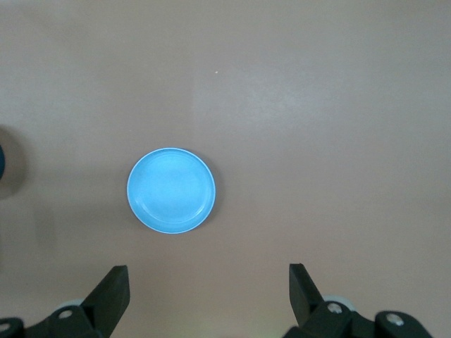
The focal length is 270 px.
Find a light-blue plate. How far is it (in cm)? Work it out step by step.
Location: (171, 190)
Opposite edges: (127, 190), (215, 190)
Apparent size = 215 - 127 = 88 px
Real size ≈ 19.8 cm
Depth = focal length · real size / apparent size = 270 · 19.8 / 88 = 60.8 cm
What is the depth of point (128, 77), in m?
0.60
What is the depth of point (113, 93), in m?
0.60
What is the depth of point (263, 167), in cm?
63.1
